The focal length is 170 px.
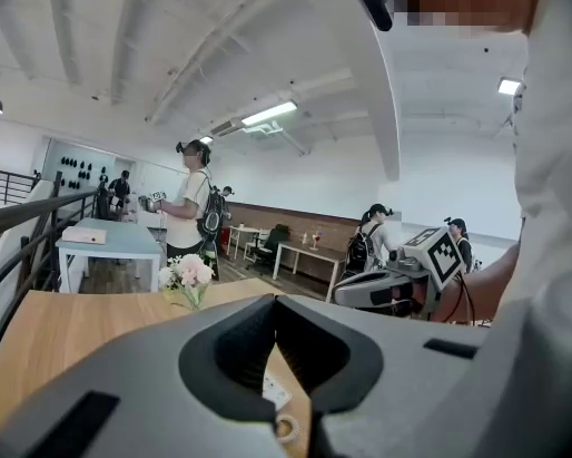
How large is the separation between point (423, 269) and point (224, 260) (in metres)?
3.838

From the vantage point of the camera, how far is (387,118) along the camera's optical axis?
3.611 feet

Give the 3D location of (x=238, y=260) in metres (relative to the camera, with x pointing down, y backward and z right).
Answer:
(0.746, -3.831, -1.101)

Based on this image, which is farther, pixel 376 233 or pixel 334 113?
pixel 334 113

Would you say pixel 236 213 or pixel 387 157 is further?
pixel 236 213

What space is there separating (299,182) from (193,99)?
3136 mm

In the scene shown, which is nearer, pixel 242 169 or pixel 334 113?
pixel 334 113

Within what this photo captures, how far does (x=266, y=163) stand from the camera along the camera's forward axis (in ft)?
14.129

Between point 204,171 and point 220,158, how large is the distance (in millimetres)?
5127

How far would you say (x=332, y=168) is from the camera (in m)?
3.260

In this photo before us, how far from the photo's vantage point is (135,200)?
13.588 feet

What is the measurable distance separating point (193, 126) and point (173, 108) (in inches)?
35.52

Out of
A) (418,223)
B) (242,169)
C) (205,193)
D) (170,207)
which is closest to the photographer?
(170,207)

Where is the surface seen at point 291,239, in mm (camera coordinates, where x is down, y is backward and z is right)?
(233, -3897, 118)

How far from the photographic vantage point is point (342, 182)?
123.69 inches

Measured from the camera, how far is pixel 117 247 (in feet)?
2.967

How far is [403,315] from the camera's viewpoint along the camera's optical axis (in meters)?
0.218

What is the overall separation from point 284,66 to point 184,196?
8.019 ft

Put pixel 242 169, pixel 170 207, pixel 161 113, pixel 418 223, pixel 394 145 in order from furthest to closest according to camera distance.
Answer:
1. pixel 242 169
2. pixel 161 113
3. pixel 418 223
4. pixel 394 145
5. pixel 170 207

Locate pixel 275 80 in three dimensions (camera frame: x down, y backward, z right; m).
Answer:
(-2.440, -2.168, -0.131)

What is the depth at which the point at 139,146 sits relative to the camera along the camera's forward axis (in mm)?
3733

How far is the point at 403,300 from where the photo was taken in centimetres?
20.4

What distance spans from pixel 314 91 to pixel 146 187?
5.461 meters
